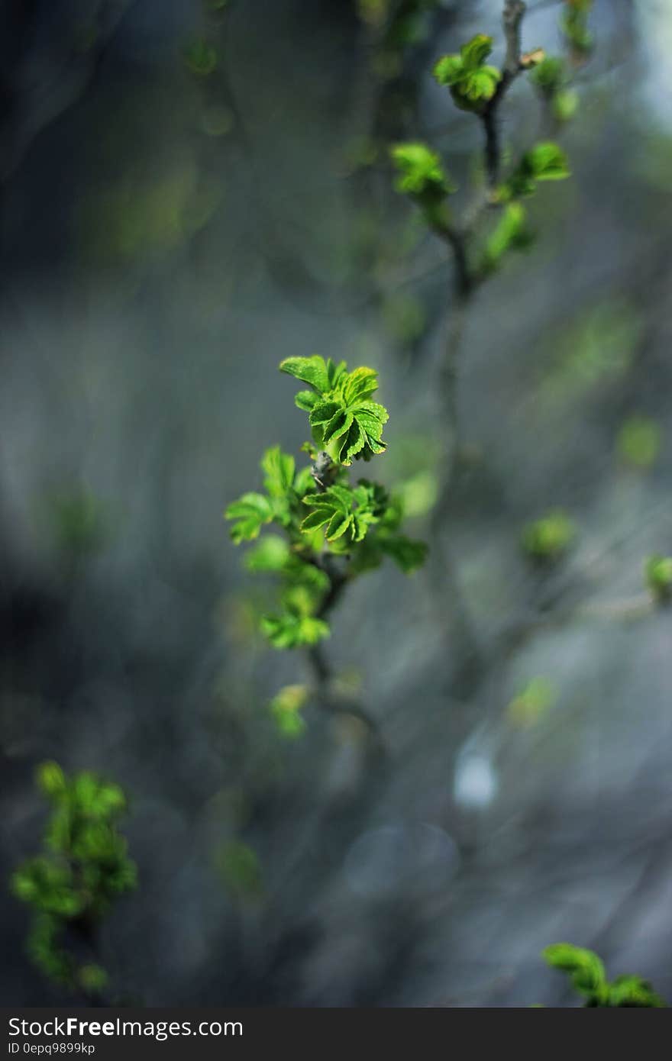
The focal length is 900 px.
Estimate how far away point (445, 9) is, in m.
0.286
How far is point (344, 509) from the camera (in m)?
0.160
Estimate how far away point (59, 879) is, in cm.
22.0
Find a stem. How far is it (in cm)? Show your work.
Pixel: (324, 612)
Edges: (318, 456), (379, 750)
Size in the image = √((379 - 318)² + (750 - 456)²) = 300 px
Real size ≈ 7.2 cm
Depth = focal length · real size / size in the image = 900 · 7.2 / 300 = 21.6 cm
